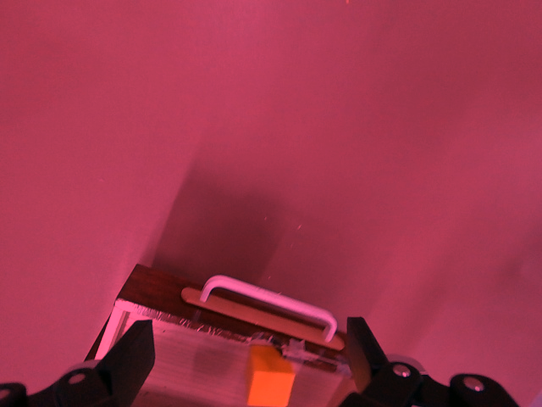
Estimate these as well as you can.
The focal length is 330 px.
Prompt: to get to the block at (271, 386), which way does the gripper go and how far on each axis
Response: Right by 11 mm, down by 174 mm, forward by 195 mm

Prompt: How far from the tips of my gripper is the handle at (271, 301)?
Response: Roughly 209 mm

